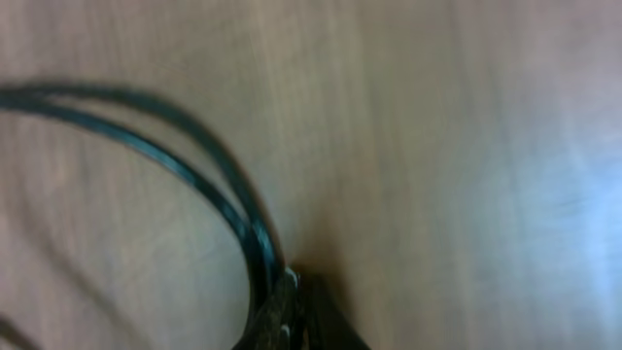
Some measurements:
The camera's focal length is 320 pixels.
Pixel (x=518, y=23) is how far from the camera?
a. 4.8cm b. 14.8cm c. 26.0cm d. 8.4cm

d

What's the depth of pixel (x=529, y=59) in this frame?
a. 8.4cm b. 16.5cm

a

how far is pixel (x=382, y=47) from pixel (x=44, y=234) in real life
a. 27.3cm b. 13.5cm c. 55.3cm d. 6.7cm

b

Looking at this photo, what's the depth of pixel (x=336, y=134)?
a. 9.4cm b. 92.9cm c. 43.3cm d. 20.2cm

a

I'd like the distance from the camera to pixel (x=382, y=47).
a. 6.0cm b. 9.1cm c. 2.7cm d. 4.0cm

b

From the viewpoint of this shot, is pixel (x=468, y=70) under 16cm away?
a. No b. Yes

b

